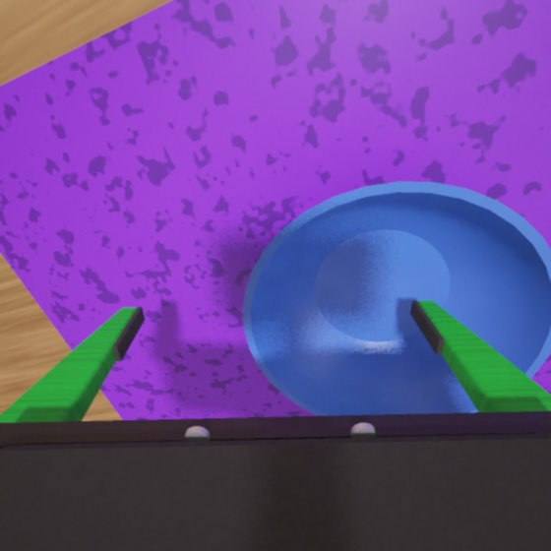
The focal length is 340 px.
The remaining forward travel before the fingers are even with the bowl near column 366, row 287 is 2.0 cm.
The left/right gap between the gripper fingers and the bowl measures 3.9 cm to the right.
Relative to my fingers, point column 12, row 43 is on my left.
